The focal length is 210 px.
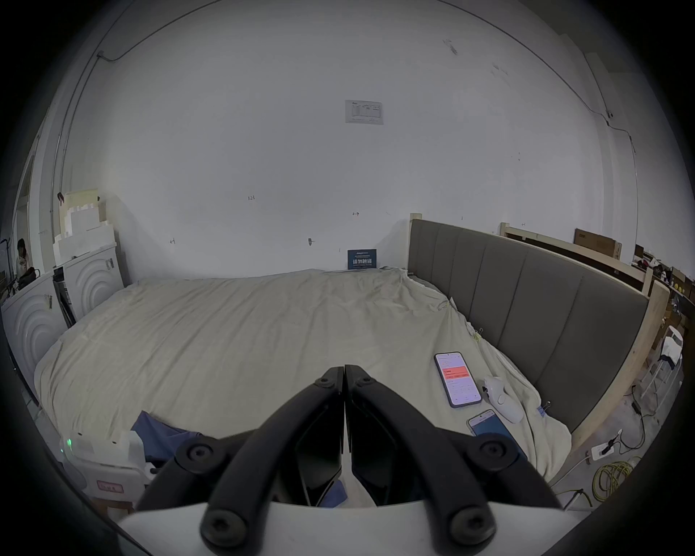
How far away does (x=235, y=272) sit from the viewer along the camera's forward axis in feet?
3.872

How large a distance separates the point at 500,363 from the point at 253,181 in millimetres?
1357

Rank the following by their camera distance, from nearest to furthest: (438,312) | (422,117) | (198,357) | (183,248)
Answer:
1. (198,357)
2. (438,312)
3. (422,117)
4. (183,248)

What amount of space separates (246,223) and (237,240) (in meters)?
0.121

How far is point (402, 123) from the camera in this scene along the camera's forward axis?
994 millimetres

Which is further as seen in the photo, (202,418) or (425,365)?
(425,365)

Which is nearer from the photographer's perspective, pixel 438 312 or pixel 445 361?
pixel 445 361

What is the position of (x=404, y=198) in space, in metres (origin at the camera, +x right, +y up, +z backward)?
(0.343, 0.483, -1.157)

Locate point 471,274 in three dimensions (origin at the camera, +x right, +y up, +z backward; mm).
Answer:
(397, 13, -584)

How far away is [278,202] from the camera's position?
1085 millimetres

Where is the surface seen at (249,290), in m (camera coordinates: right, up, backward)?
(-0.476, -0.057, -0.925)

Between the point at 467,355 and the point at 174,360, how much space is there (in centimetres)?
82.0

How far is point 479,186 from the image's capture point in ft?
3.818

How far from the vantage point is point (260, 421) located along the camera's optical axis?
12.57 inches

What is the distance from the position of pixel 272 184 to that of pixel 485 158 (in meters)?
1.455

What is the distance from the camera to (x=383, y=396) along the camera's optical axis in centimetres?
7.3

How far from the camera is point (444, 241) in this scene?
0.759 m

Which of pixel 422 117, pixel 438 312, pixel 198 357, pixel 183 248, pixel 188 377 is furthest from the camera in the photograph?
pixel 183 248

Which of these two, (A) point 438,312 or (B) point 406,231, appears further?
(B) point 406,231

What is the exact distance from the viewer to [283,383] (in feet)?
1.384

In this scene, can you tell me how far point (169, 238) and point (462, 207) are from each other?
200.7 centimetres

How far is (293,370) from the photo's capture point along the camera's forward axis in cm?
46.2

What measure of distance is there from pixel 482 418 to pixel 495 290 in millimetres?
336
